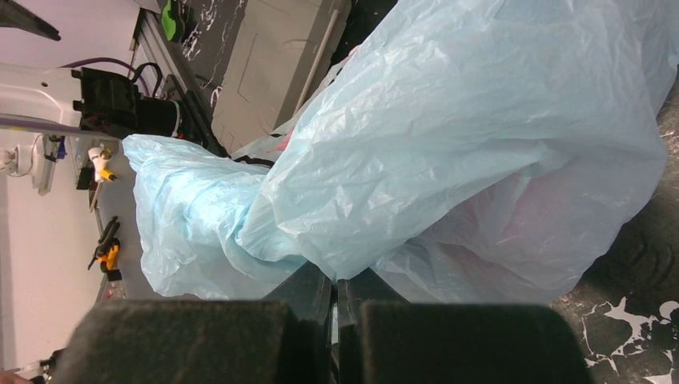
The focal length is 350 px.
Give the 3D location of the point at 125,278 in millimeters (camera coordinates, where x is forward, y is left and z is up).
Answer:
(785, 490, -188)

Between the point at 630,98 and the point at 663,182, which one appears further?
the point at 663,182

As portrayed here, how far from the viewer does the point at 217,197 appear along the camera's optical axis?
0.12 m

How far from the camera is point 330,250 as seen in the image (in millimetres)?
95

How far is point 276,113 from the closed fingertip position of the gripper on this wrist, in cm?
21.5

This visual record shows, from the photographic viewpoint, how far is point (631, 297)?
18.7 cm

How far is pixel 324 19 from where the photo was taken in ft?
1.01

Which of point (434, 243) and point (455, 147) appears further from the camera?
point (434, 243)

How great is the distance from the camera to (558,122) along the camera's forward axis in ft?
0.32

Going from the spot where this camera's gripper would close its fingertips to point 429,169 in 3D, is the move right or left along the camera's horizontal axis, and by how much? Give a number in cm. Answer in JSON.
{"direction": "right", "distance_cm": 2.6}

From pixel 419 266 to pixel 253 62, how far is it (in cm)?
30.5

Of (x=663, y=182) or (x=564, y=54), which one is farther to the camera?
(x=663, y=182)

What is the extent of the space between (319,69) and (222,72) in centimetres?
22.9

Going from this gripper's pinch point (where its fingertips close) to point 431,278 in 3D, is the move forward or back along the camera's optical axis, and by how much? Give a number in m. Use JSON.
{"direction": "back", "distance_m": 0.021}

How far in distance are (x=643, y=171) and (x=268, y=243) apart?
121 millimetres

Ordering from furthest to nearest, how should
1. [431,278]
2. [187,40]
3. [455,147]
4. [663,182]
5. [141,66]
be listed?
[141,66] → [187,40] → [663,182] → [431,278] → [455,147]

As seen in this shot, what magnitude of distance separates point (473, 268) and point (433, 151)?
0.204ft

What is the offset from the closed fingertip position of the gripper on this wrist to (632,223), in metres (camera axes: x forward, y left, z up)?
(0.038, -0.161, 0.004)

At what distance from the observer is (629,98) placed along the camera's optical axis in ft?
0.33

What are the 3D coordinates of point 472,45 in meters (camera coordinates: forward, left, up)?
(0.093, -0.036, 0.041)

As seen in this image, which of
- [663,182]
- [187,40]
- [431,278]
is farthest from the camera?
[187,40]

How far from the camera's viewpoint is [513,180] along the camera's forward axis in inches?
4.33

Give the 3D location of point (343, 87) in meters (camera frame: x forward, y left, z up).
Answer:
(0.099, -0.001, 0.031)

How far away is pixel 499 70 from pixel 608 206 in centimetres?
6.6

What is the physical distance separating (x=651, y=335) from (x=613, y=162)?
136 millimetres

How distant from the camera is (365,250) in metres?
0.10

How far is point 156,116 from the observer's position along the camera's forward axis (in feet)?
1.76
